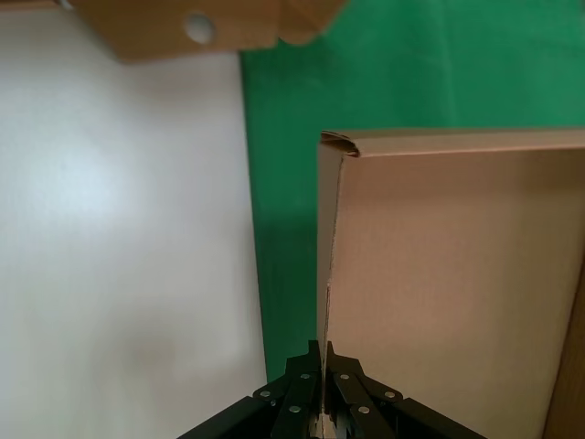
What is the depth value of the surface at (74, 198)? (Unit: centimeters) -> Approx. 24 cm
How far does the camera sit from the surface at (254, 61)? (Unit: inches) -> Approx. 13 in
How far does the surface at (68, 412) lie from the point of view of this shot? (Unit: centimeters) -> Approx. 22 cm
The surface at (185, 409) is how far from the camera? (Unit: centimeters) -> Approx. 26 cm
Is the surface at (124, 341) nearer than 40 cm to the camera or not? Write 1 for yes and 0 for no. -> 1
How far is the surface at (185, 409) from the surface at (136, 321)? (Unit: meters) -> Approx. 0.07 m
